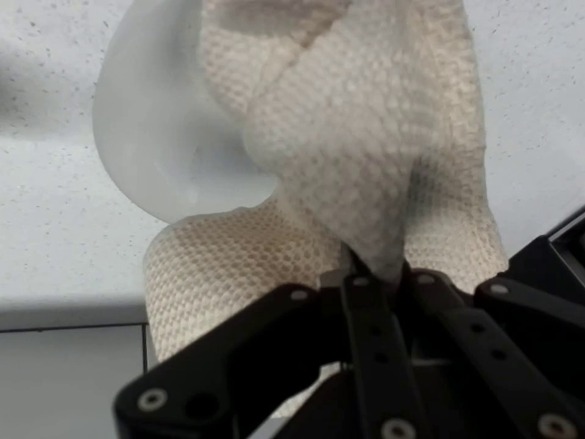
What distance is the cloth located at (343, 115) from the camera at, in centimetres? 13.0 cm
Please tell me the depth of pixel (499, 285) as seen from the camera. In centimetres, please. 12.4 cm
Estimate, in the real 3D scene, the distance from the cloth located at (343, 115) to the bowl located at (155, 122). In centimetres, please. 14.5 cm
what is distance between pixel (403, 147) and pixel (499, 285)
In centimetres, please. 4.7 cm
